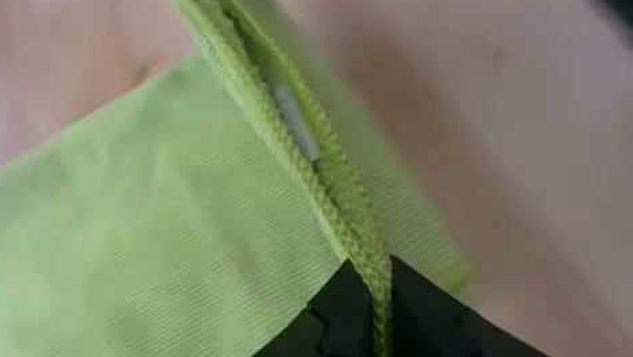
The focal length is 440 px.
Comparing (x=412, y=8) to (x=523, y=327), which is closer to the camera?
(x=523, y=327)

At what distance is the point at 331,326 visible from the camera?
67 mm

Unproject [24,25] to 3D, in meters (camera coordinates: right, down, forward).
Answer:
(-0.167, -0.088, 0.259)

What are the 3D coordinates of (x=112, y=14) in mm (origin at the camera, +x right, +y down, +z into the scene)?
(-110, -88, 243)

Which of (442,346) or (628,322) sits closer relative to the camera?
(442,346)

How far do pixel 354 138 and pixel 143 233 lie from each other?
0.322ft

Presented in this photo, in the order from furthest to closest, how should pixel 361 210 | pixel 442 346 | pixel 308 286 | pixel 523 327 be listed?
pixel 308 286 > pixel 523 327 > pixel 361 210 > pixel 442 346

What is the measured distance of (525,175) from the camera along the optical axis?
6.13 inches

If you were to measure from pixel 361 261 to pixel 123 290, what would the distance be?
128 mm

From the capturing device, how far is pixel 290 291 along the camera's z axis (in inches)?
6.44

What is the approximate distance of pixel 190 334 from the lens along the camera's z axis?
0.168 metres

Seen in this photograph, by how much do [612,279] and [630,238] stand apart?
1.5 cm

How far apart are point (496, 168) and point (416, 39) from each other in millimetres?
66

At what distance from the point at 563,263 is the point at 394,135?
7.6cm

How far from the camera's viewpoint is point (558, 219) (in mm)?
148

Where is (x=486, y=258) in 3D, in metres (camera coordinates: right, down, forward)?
(0.060, 0.028, 0.150)

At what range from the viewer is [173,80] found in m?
0.214

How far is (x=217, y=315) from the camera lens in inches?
6.60

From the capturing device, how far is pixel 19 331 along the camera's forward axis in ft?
0.619

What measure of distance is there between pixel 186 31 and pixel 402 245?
15.2cm

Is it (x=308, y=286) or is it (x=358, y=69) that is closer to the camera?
(x=308, y=286)

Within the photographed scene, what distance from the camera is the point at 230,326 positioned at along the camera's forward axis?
165 millimetres

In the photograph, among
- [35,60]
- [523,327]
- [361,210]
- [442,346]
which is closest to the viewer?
[442,346]
